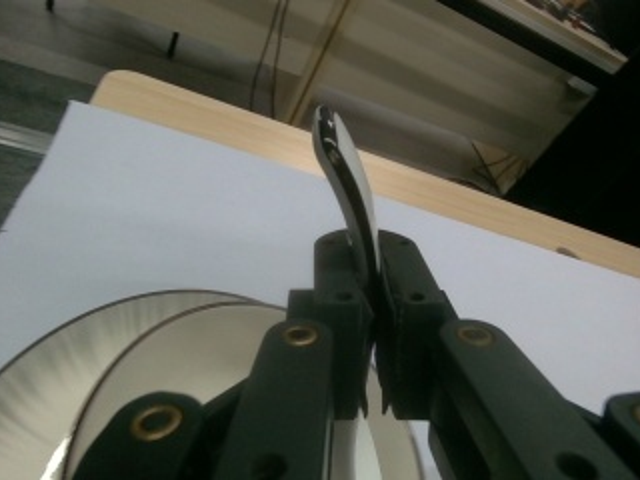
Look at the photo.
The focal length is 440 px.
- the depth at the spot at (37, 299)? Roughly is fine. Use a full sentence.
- The depth at the spot at (37, 299) is 21 centimetres.
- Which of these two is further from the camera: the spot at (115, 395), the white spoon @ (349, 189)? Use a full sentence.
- Comparing how far the spot at (115, 395) and the white spoon @ (349, 189) are from the camera, the farther is the spot at (115, 395).
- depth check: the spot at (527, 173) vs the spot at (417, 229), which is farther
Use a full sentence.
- Between the spot at (527, 173) and the spot at (417, 229), the object deeper in the scene is the spot at (527, 173).
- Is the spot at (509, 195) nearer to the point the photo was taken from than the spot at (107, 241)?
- No
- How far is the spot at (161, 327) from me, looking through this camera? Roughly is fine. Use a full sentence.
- From where the picture was taken, the spot at (161, 327) is about 15 centimetres away.
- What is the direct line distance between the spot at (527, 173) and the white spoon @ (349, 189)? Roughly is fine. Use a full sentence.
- The vector from the spot at (527, 173) to the white spoon @ (349, 189) has a length of 159 centimetres.
